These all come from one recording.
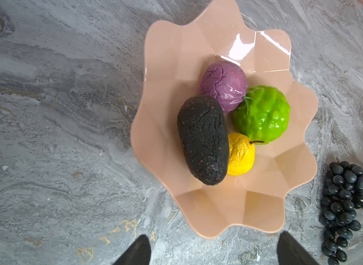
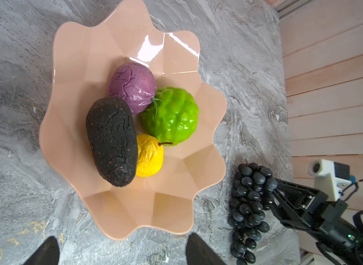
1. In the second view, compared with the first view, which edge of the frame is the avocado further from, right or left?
right
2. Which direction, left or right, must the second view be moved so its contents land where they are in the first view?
right
